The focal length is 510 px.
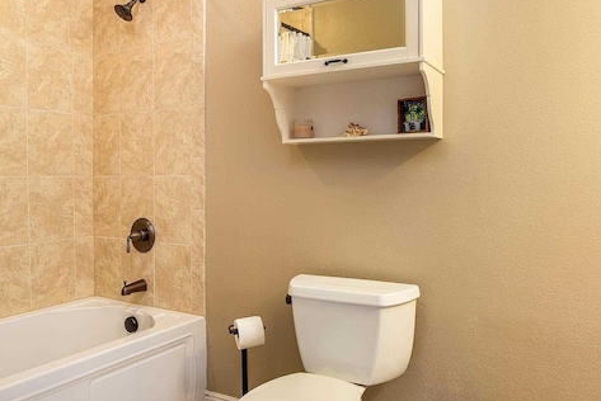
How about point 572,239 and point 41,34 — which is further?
point 41,34

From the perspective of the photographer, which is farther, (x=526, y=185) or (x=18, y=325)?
(x=18, y=325)

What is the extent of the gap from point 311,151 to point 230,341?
40.3 inches

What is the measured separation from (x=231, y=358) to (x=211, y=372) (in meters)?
0.16

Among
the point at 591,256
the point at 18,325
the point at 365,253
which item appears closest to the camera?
the point at 591,256

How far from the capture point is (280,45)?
6.74 ft

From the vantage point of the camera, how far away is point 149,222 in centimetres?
272

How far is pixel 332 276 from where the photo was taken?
222 centimetres

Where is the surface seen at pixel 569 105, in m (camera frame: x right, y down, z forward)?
(0.92, -0.32, 1.74)

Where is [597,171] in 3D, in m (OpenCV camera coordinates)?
(0.99, -0.10, 1.70)

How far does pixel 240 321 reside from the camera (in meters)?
2.15

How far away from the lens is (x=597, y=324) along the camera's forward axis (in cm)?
172

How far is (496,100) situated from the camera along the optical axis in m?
1.86

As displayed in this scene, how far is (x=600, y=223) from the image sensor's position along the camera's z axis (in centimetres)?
170

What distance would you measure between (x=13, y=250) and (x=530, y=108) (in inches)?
95.9

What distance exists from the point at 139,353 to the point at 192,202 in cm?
76

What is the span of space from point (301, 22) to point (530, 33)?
2.75ft

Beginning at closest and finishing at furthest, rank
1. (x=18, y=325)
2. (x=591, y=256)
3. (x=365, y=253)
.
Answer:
(x=591, y=256), (x=365, y=253), (x=18, y=325)

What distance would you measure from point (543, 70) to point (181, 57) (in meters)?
1.69

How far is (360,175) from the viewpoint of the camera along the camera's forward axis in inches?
83.9

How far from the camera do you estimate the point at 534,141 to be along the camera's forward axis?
180cm

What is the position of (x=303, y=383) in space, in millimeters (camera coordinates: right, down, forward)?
(9, 669, 1880)
